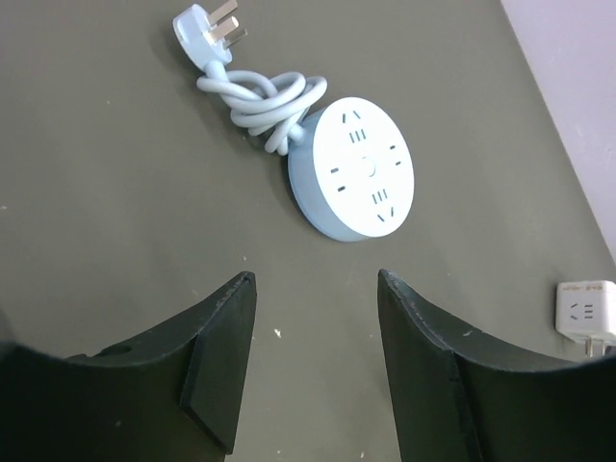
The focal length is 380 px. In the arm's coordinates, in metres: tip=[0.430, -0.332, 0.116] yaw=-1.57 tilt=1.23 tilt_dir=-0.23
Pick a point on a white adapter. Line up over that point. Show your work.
White adapter: pixel (587, 312)
Going straight down, the gripper lands at: (230, 302)
Offset right in the image: about 0.397 m
Offset up in the image: about 0.009 m (measured in the arm's xy plane; from this camera angle, the point appears below the landing spot)
Image right, in the arm's axes = (cos(yaw), sin(yaw)) = (cos(-1.57), sin(-1.57)) = (0.001, -1.000)
Image up, in the arm's axes = (-sin(yaw), cos(yaw)) = (1.000, 0.001)
Move = offset right * image right + offset up * image up = 0.397 * (0.001, -1.000) + 0.009 * (1.000, 0.001) = (0.009, -0.397) m
New position = tip + move = (0.430, -0.332) + (0.009, -0.397) = (0.439, -0.729) m
Distance to move = sqrt(0.009^2 + (-0.397)^2) = 0.397 m
Already lined up (within 0.02 m)? 0.397 >= 0.02, so no
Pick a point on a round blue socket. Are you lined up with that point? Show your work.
Round blue socket: pixel (358, 168)
Going straight down, the gripper lands at: (230, 302)
Offset right in the image: about 0.075 m
Offset up in the image: about 0.094 m
Image right, in the arm's axes = (cos(yaw), sin(yaw)) = (cos(-1.57), sin(-1.57)) = (0.001, -1.000)
Image up, in the arm's axes = (-sin(yaw), cos(yaw)) = (1.000, 0.001)
Move = offset right * image right + offset up * image up = 0.075 * (0.001, -1.000) + 0.094 * (1.000, 0.001) = (0.094, -0.075) m
New position = tip + move = (0.430, -0.332) + (0.094, -0.075) = (0.524, -0.407) m
Distance to move = sqrt(0.094^2 + (-0.075)^2) = 0.120 m
Lined up (within 0.02 m)? 0.120 >= 0.02, so no
